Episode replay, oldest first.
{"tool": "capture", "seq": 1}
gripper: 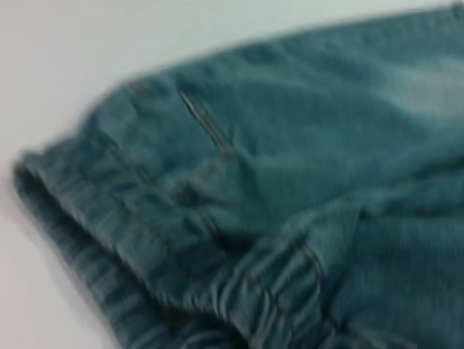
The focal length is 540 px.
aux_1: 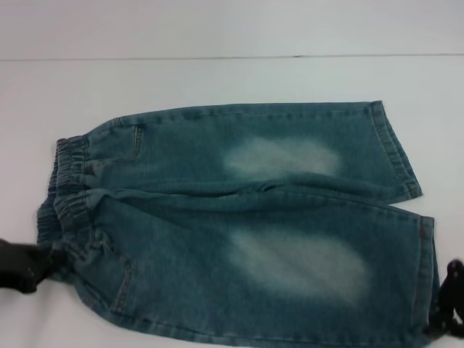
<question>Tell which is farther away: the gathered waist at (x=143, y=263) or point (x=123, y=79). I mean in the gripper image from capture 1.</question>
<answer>point (x=123, y=79)</answer>
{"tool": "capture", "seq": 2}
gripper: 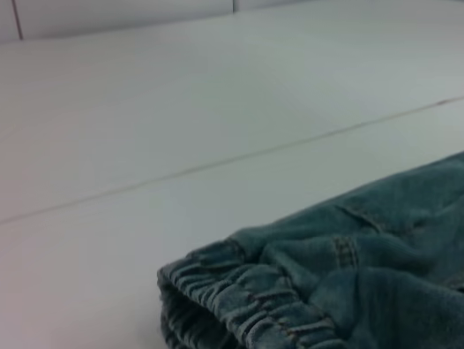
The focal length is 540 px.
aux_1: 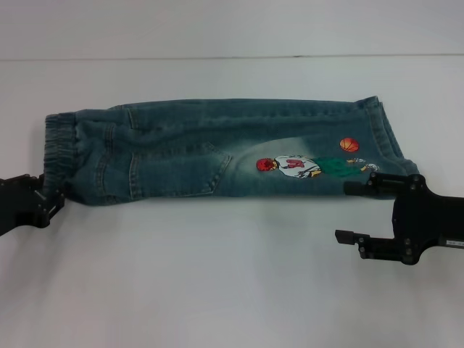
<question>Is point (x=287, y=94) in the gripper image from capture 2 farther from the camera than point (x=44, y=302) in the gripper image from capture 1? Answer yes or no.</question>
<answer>yes</answer>
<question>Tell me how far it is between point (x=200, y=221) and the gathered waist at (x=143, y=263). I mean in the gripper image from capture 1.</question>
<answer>32 mm</answer>
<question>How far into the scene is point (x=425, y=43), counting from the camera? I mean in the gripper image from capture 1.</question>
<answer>493 mm</answer>
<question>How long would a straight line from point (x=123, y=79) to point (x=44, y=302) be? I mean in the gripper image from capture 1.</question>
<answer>168 mm</answer>
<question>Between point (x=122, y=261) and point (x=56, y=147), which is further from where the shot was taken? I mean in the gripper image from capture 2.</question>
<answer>point (x=56, y=147)</answer>
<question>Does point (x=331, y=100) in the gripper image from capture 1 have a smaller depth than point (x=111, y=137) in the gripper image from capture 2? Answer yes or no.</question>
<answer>yes</answer>
